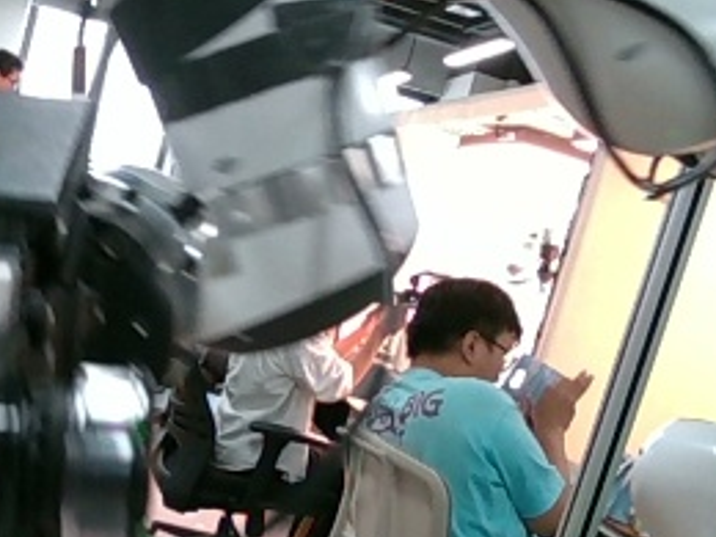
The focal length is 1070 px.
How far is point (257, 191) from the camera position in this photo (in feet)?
1.33

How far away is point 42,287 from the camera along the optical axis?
305 millimetres

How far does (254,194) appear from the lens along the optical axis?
1.329ft

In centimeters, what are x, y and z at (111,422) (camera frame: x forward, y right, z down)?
(29.3, -6.9, 4.3)

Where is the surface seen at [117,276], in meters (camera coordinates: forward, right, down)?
(0.350, -0.080, 0.003)

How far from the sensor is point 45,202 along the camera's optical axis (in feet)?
0.98

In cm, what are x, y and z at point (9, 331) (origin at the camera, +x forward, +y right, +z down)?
(27.9, -9.4, 1.7)

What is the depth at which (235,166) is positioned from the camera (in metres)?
0.41

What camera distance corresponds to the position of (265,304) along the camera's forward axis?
399mm

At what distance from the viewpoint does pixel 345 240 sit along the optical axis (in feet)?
1.33

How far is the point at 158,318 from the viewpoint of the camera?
1.166ft

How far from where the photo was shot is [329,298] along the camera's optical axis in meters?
0.41
